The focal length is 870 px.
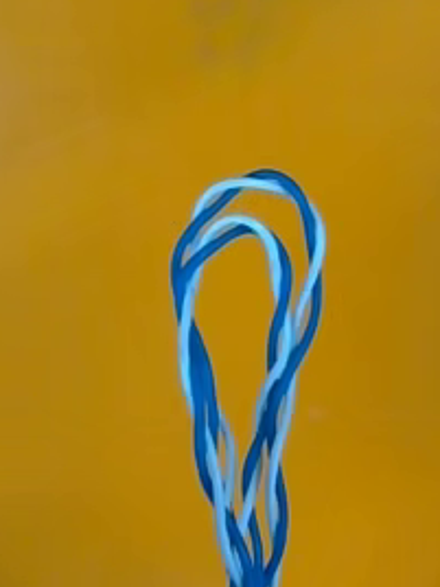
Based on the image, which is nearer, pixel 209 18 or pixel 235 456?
pixel 209 18

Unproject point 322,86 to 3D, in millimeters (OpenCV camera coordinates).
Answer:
(19, -38, 157)

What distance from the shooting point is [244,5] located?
0.501 feet

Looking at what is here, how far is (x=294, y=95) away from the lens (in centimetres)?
15.8

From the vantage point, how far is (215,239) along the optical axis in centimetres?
16.5

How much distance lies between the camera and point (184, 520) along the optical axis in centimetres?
19.1

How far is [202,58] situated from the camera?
0.512 feet

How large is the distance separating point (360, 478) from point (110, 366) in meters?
0.058

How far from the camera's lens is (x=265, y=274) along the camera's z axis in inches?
6.72

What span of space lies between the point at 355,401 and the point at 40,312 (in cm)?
6.7

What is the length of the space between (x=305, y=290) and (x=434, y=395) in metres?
0.036

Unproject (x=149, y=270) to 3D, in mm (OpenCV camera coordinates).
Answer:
(-14, -5, 170)

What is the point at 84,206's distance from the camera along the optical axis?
166 millimetres

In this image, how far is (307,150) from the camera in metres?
0.161

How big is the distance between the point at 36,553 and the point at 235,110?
10.7cm

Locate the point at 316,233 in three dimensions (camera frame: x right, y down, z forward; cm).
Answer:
(1.9, -1.2, 16.5)

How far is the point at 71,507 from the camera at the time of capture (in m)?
0.190

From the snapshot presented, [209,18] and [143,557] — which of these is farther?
[143,557]

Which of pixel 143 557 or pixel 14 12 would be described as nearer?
pixel 14 12

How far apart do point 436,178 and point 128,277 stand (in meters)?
0.063

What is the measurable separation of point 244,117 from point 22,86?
4.1cm
